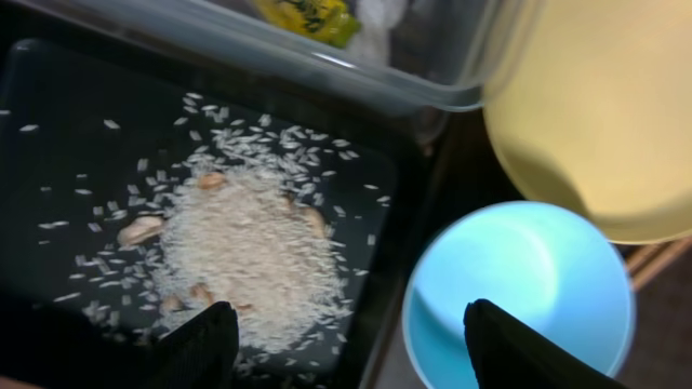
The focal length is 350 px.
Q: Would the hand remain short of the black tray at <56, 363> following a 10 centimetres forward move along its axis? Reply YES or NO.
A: NO
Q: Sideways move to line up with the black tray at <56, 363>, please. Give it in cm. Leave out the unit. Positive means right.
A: -18.7
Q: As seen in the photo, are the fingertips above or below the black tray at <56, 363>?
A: above
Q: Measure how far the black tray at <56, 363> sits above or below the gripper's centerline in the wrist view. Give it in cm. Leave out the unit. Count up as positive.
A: -12.3
